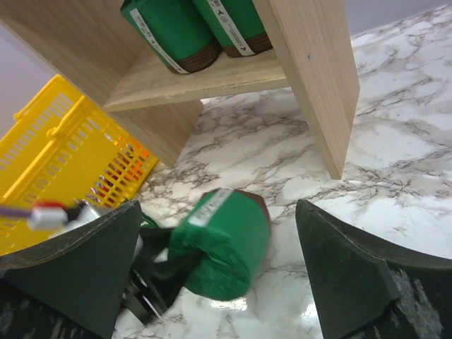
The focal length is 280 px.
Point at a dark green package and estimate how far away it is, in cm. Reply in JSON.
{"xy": [227, 225], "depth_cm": 31.0}
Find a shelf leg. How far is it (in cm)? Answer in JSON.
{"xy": [306, 30], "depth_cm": 29.2}
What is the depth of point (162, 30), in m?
0.352
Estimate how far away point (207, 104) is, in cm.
74.4
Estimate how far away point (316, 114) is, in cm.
33.1
